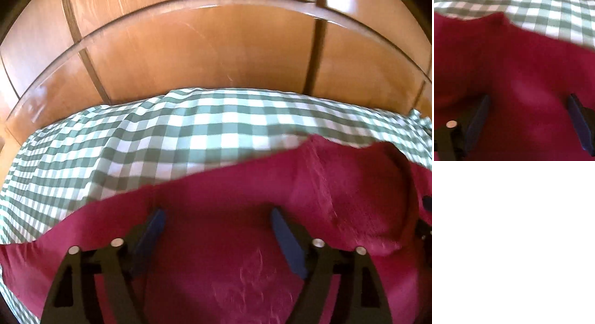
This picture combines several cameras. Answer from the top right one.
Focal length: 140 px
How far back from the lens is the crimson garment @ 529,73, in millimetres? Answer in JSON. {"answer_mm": 122}
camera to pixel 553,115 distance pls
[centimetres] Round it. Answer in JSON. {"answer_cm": 11}
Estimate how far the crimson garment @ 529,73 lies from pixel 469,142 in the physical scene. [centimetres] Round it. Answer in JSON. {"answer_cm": 7}
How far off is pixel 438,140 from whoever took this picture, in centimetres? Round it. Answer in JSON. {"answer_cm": 6}
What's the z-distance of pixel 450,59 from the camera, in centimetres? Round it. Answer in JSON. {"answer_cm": 13}
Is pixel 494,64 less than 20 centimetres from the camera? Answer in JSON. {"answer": true}
